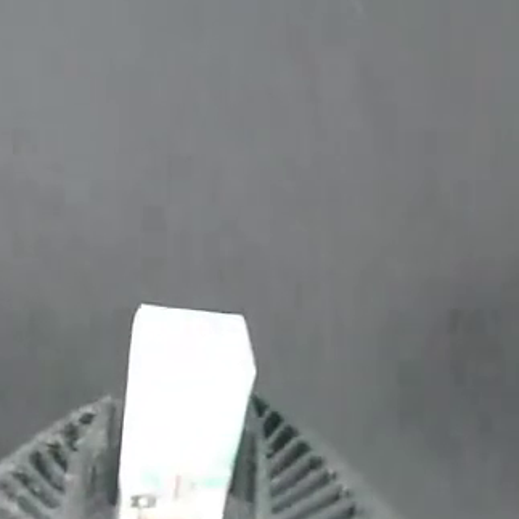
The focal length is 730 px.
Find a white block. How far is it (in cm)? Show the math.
Position in the image: (174, 481)
Endpoints: (117, 475), (229, 487)
Span in the image = √((229 - 117)² + (487 - 475)²) = 113 px
Actual span ≈ 1.8 cm
Distance = focal length × actual span / span in the image = 730 × 1.8 / 113 = 11.6 cm
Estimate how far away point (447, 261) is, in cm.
24.2
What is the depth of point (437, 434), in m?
0.231
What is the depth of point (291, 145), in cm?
25.8
